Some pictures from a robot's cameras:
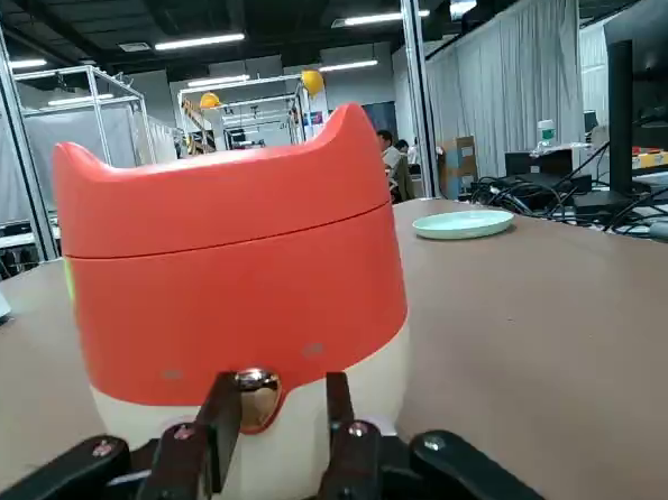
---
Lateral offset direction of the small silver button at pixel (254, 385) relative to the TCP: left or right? left
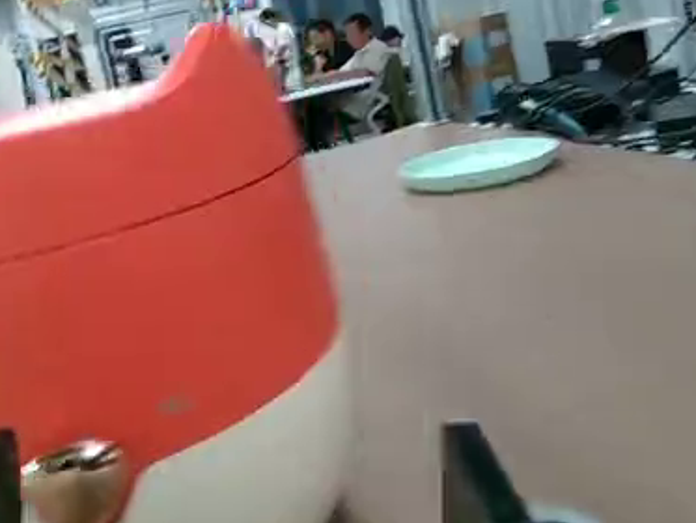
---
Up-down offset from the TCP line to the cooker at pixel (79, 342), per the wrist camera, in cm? up: 0.8
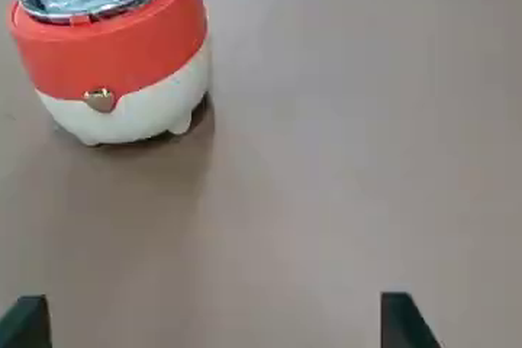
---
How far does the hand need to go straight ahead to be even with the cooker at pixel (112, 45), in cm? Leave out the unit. 31.4
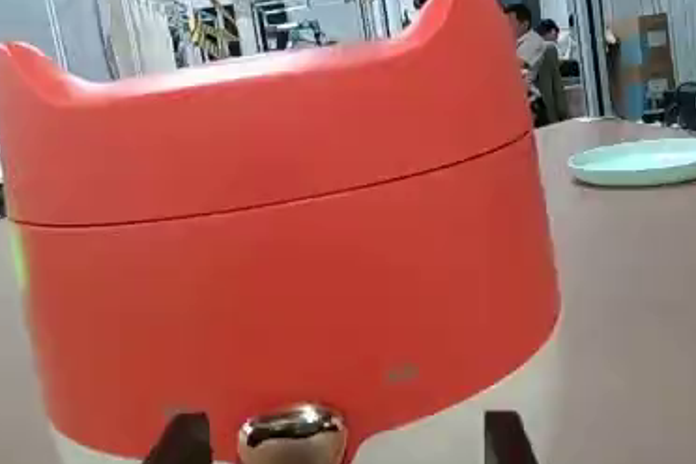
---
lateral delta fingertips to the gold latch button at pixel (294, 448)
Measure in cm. left: 1.5
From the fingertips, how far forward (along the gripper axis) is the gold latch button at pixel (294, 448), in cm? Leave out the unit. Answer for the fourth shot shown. 1.8
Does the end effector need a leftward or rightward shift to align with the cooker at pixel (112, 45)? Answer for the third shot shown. left
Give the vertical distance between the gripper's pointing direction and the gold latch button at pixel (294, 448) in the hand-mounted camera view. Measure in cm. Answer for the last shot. down: 1.3
